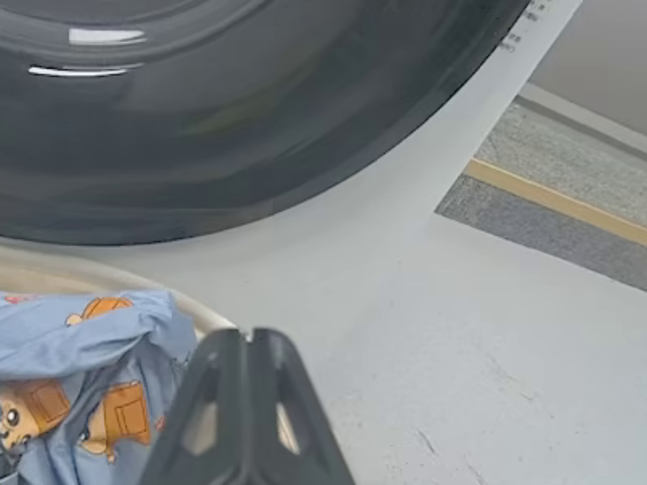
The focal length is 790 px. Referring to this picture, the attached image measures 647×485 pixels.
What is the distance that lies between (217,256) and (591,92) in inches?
47.06

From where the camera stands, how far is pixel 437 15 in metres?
0.390

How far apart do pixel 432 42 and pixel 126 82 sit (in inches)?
6.43

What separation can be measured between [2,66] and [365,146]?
198mm

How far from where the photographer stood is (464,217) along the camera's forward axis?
126.2 centimetres

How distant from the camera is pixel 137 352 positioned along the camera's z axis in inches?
16.48

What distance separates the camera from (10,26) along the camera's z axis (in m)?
0.420

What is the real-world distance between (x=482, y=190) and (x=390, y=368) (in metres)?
0.529

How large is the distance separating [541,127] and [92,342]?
1.161 m

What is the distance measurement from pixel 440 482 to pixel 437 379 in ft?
0.506

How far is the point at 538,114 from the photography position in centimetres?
144.1

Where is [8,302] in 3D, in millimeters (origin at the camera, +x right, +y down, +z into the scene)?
(-168, 33, 409)

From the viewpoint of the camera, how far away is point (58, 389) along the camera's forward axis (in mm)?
406

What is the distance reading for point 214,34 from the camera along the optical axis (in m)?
0.429

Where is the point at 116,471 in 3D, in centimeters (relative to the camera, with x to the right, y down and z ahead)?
(-11.4, 12.6, 42.2)

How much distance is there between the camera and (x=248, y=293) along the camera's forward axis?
55.3cm

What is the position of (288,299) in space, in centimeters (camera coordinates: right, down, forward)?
(-2.6, 4.2, 56.2)

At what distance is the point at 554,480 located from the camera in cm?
88.1
